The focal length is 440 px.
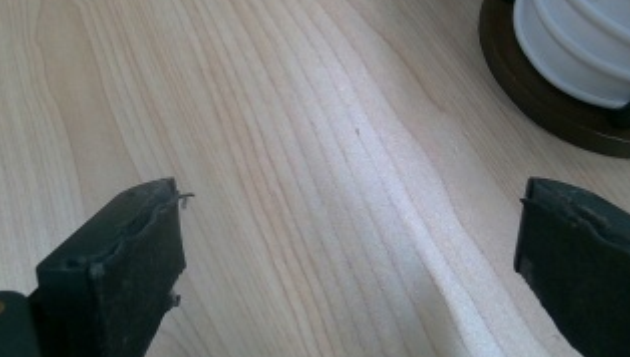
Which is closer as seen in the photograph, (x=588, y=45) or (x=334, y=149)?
(x=588, y=45)

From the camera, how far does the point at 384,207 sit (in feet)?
0.512

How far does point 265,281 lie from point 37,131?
4.52 inches

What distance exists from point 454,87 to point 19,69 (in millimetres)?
187

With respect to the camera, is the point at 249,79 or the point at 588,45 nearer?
the point at 588,45

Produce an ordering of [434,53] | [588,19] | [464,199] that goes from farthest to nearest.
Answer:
[434,53]
[464,199]
[588,19]

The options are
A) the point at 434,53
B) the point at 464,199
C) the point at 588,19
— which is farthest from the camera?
the point at 434,53

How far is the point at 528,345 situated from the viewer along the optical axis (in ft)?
0.447

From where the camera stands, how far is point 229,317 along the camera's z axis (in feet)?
0.475

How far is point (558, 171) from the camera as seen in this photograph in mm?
158

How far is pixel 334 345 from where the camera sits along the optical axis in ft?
0.457

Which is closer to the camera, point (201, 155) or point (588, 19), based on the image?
point (588, 19)

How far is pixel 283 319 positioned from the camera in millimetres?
143

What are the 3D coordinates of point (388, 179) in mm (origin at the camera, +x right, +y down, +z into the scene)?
(27, 0, 160)

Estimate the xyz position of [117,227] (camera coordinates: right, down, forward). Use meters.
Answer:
(-0.033, 0.008, 0.073)

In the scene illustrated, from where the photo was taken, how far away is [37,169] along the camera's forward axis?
17.0 centimetres

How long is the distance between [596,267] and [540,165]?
0.095m

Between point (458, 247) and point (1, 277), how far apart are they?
16.2 centimetres

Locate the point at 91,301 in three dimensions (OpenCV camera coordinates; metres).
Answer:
(-0.032, 0.018, 0.062)

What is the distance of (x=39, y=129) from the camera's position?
0.583 ft

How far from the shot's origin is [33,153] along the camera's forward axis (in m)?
0.173

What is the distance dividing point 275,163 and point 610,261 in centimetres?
11.6

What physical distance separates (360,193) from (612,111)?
90 millimetres
